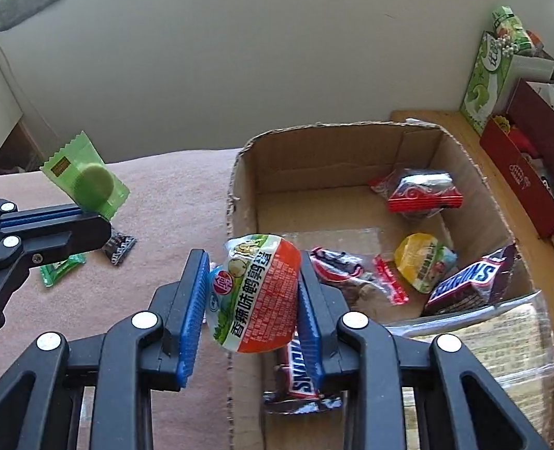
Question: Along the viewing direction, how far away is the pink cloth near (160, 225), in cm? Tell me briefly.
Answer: Approximately 25.8 centimetres.

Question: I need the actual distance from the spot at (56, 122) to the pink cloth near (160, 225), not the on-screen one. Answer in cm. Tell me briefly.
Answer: I'd say 65.8 centimetres.

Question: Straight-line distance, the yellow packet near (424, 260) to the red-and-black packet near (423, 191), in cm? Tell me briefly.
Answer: Estimated: 4.7 centimetres.

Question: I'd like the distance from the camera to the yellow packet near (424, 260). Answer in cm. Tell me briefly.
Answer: I'd say 20.6 centimetres.

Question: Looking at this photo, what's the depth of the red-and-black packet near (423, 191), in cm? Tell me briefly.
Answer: Estimated at 20.3 centimetres.

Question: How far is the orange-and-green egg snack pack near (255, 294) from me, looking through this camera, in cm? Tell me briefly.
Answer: Close to 9.9 centimetres.

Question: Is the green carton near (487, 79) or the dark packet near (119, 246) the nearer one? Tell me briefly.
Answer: That would be the dark packet.

